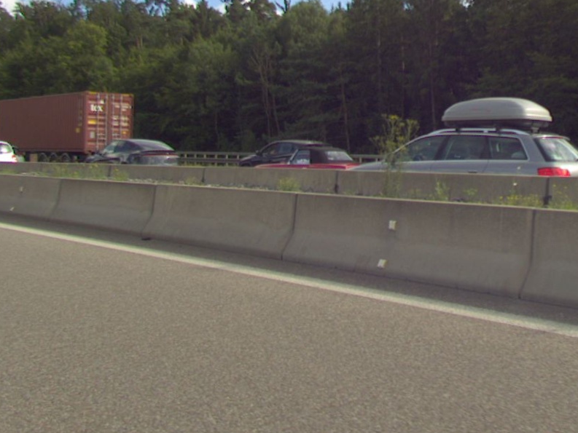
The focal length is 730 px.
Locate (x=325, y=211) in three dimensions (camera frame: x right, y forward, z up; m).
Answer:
(0.45, 8.85, 0.06)

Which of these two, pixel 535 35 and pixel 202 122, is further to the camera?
pixel 202 122

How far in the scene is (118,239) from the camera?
1197 centimetres

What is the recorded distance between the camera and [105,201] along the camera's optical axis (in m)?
13.2

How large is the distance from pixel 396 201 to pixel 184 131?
74.7 metres

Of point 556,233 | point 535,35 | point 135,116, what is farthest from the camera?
point 535,35

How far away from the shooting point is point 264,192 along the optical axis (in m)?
11.2

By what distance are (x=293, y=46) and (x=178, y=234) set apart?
67046mm

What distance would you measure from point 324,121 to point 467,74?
48.7 feet

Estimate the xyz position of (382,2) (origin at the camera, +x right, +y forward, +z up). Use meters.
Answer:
(8.61, 65.67, 19.33)

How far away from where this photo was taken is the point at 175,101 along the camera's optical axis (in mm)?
81942

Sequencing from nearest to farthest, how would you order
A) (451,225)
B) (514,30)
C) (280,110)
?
(451,225)
(514,30)
(280,110)

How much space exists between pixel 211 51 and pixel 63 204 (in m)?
67.4

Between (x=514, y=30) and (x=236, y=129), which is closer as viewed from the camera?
(x=514, y=30)

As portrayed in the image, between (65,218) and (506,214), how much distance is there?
948cm

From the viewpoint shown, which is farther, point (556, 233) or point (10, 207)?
point (10, 207)

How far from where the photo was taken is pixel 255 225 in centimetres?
982

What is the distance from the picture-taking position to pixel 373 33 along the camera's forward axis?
66.0m

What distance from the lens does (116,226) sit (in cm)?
1258

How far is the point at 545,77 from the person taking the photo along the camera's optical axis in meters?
47.4

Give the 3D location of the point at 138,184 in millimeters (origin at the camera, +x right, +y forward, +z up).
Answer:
(-2705, 14031, 611)

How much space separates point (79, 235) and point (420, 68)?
54.7m

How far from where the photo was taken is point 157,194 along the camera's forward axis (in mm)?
11904
